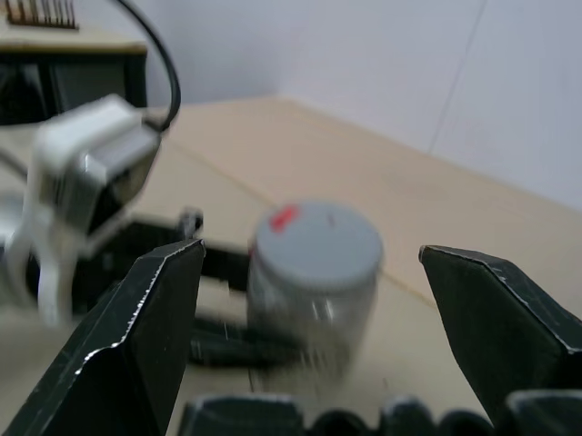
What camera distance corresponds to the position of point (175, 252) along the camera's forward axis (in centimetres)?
8.4

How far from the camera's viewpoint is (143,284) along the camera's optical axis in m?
0.068

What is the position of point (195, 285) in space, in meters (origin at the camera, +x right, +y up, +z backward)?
(-0.025, -0.019, -0.097)

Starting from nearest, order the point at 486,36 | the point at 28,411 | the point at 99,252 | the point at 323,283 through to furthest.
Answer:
the point at 28,411 < the point at 323,283 < the point at 99,252 < the point at 486,36

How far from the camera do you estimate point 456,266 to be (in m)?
0.086

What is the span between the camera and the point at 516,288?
0.068 metres

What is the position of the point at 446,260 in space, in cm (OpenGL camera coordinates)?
(4.0, -1.1, -9.0)

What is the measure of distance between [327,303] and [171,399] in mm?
65

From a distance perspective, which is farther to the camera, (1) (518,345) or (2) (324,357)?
(2) (324,357)

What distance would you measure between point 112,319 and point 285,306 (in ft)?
0.248

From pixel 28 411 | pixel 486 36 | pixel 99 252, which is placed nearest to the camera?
pixel 28 411

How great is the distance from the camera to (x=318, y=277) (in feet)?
0.401

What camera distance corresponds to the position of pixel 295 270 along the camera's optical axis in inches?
4.88

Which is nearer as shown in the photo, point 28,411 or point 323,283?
point 28,411

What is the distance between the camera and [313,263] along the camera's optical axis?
4.98 inches

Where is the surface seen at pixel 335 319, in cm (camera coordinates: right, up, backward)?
(1.8, -3.7, -13.0)

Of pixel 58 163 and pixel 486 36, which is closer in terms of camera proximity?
pixel 58 163

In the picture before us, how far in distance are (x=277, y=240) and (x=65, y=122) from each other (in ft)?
0.291

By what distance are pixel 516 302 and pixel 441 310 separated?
0.029 m

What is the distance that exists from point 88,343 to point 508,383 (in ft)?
0.251

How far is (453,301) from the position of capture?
3.43 inches

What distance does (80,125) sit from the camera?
5.13 inches
